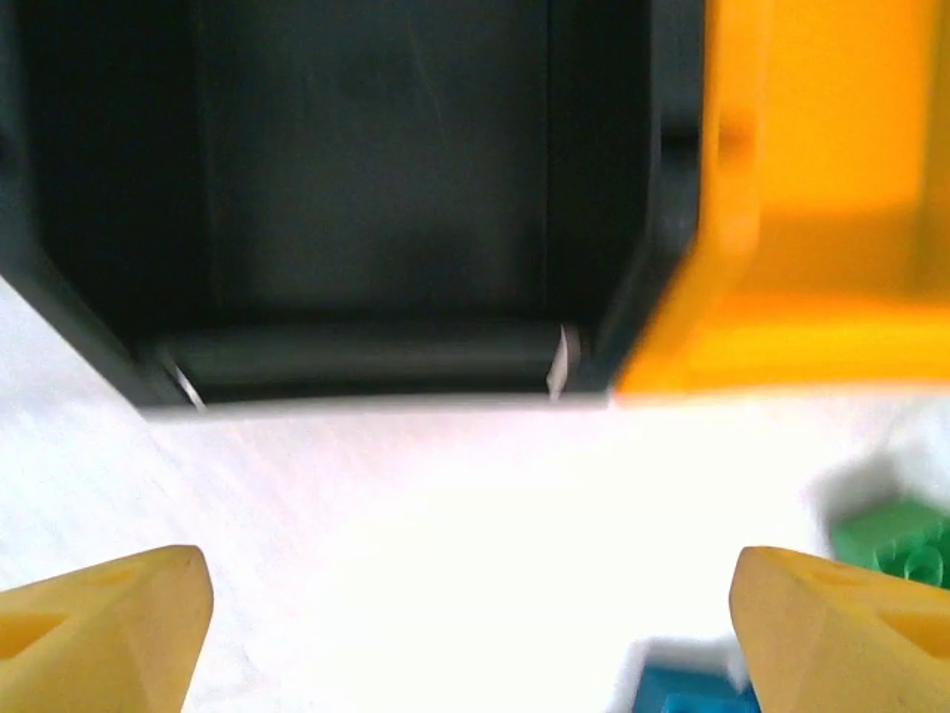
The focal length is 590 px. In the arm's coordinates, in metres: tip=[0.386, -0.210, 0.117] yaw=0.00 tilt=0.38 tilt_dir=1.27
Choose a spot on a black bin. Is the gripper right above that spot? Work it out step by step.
Black bin: pixel (358, 364)
Going straight down, the gripper lands at: (435, 442)
Gap right in the image: about -0.020 m
Gap up in the image: about 0.030 m
Image right, in the arm's axes = (cos(yaw), sin(yaw)) = (cos(0.00), sin(0.00)) = (1.000, 0.000)
Image up, in the arm's axes = (-sin(yaw), cos(yaw)) = (0.000, 1.000)
Move = gap right * image right + gap up * image up = -0.020 * (1.000, 0.000) + 0.030 * (0.000, 1.000) = (-0.020, 0.030) m
Target = tip + move = (0.386, -0.210) + (-0.020, 0.030) = (0.366, -0.180) m
Distance to move = sqrt((-0.020)^2 + 0.030^2) = 0.036 m
Lined up (within 0.02 m)? 0.036 >= 0.02, so no
